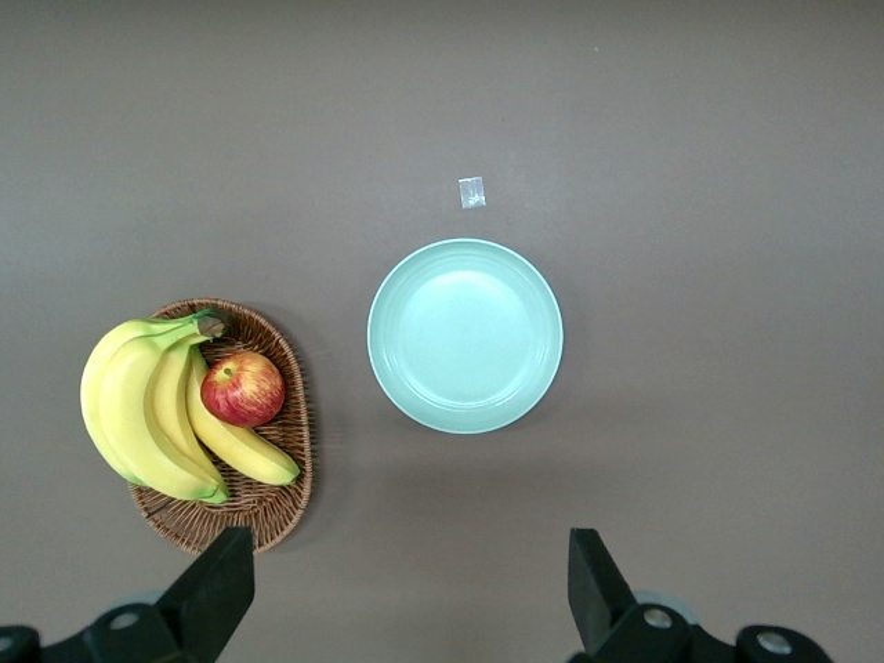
Q1. Would a gripper starting at the right edge of the image have less or more risk of hitting the red-yellow apple than one at the left edge?
A1. Less.

Q2. If the next step is backing off from the red-yellow apple, which way, left or right in the camera image, should the gripper head?
A2. Right.

